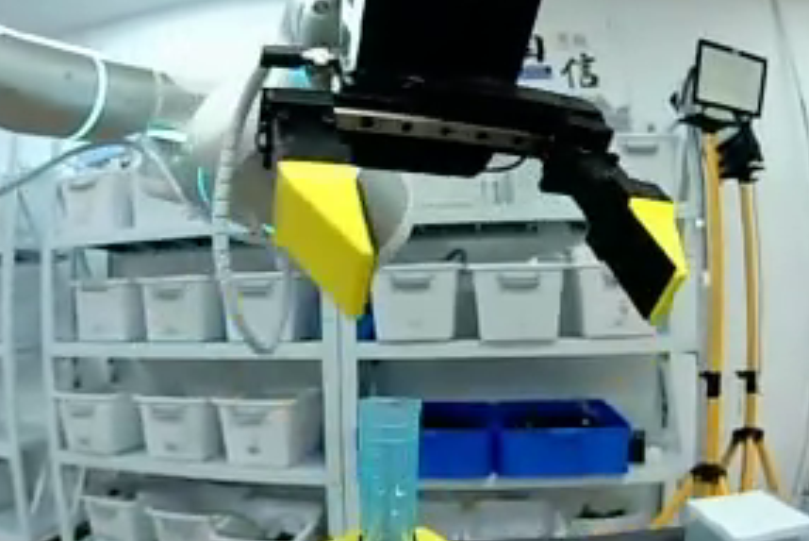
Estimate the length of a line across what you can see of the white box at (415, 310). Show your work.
True size ~ 23.3 cm
Edges: (415, 264), (415, 341)
Size in pixels = 341 - 264 = 77 px
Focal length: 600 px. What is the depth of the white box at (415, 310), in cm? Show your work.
Distance from the camera = focal length * true size / size in pixels = 600 * 23.3 / 77 = 181.6 cm
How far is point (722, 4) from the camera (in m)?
2.202
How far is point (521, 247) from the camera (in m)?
2.148
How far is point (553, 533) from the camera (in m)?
1.886
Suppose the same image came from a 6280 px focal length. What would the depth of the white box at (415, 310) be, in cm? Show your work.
Distance from the camera = focal length * true size / size in pixels = 6280 * 23.3 / 77 = 1900.3 cm
